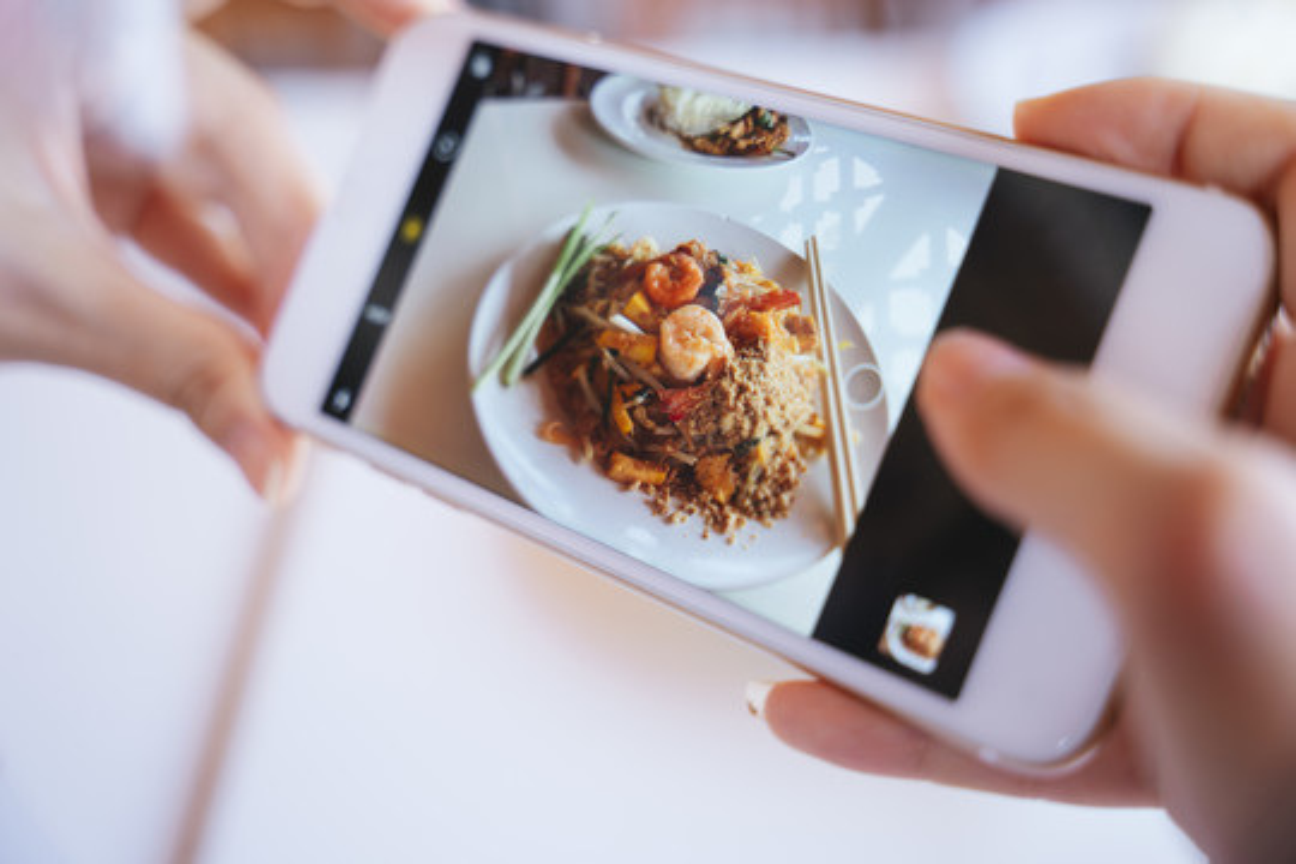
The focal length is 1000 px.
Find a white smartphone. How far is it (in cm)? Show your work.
Position in the image: (711, 368)
Endpoints: (330, 217), (1215, 411)
Apparent span = √((1215 − 330)² + (411 − 217)²) = 906 px
Real span ≈ 13.3 cm
Depth = focal length × real span / apparent span = 1000 × 13.3 / 906 = 14.7 cm
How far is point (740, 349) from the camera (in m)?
0.147
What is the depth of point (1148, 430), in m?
0.096
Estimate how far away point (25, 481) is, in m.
0.202
